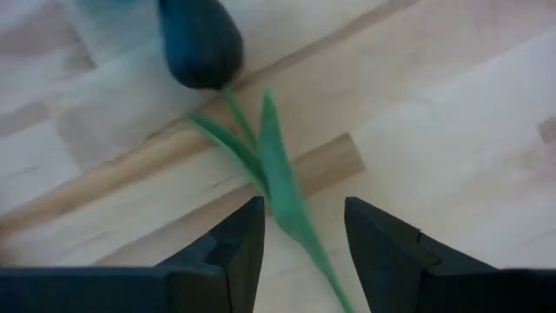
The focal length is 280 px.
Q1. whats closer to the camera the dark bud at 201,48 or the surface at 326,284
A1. The dark bud at 201,48.

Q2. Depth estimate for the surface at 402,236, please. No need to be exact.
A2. 7 cm.

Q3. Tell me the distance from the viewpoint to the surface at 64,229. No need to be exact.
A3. 15 cm.

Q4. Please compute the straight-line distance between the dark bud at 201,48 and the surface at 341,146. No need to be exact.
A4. 8 cm.

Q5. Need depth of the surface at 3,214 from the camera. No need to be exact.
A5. 15 cm.

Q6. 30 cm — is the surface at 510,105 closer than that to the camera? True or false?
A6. True.

